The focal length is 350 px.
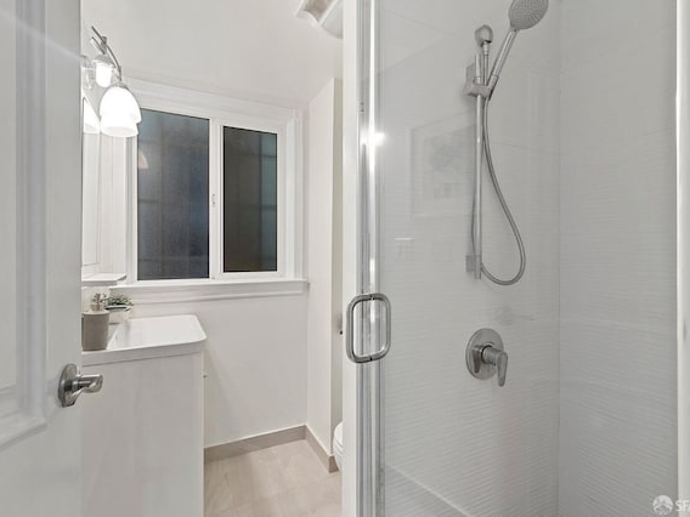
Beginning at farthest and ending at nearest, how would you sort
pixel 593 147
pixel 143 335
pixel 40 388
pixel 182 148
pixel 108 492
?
pixel 182 148 > pixel 143 335 > pixel 108 492 > pixel 593 147 > pixel 40 388

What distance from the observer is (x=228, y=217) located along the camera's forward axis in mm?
2190

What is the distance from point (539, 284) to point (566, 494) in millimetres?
608

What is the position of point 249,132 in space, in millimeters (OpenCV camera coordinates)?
(-612, -807, 2244)

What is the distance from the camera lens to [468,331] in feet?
3.45

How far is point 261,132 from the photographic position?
2.27 metres

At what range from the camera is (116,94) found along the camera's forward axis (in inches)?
53.8

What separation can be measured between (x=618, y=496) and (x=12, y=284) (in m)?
1.32

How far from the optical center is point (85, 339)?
1.19 meters

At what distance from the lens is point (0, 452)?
0.44m

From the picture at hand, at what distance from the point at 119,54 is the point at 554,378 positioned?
2211mm

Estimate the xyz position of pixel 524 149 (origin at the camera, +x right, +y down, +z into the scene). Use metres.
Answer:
(0.53, -0.32, 1.03)

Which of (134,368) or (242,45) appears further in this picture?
(242,45)

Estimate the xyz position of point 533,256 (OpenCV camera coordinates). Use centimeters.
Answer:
(56, -1, 103)

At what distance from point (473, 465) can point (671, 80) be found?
41.7 inches

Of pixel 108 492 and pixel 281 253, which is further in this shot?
pixel 281 253

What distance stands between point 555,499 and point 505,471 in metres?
0.14

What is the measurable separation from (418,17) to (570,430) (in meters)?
1.25

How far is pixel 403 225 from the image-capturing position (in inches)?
39.7

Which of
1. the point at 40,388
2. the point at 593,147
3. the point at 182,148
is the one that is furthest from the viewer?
the point at 182,148

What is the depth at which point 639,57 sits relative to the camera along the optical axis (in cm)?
76

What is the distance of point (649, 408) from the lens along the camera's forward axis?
2.46 ft

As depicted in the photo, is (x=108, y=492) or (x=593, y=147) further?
(x=108, y=492)
